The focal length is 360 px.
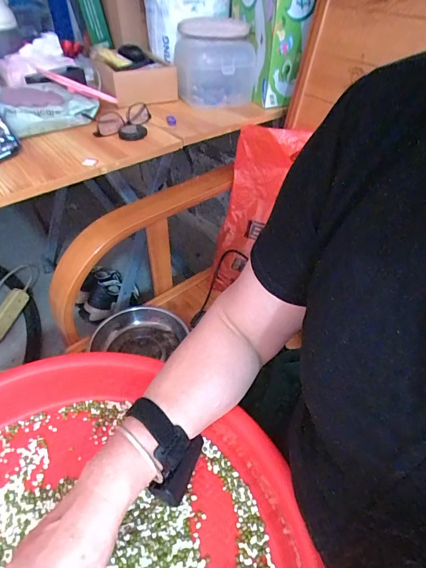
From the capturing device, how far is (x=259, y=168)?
746mm

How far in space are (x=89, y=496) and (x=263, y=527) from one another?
0.187 m

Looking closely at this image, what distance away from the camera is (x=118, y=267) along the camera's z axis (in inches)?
45.31

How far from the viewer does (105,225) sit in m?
0.653

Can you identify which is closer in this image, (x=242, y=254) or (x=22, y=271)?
(x=242, y=254)

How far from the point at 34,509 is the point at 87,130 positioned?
625mm

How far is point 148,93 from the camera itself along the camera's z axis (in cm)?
76.7

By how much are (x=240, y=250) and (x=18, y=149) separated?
0.458m

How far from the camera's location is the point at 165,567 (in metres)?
0.347

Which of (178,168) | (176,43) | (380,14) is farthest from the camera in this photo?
(178,168)

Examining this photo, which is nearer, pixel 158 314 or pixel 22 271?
pixel 158 314

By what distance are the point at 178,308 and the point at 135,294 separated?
0.356 meters

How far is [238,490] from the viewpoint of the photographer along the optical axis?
15.77 inches

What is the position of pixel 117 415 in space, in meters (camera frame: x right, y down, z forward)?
(-0.125, 0.172, 0.474)

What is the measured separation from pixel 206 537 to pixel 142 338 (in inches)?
16.17

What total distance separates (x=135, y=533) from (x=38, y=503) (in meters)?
0.122

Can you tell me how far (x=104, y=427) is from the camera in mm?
463

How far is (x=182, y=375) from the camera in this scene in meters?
0.373

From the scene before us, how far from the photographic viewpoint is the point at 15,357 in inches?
44.73

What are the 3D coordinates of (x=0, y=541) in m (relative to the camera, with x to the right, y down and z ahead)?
(-0.224, 0.272, 0.383)

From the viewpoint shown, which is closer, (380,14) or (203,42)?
(380,14)

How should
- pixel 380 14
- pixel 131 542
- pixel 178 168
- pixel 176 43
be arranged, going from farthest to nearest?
pixel 178 168, pixel 176 43, pixel 380 14, pixel 131 542

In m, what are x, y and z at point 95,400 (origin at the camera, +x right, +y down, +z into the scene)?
(-0.160, 0.159, 0.495)
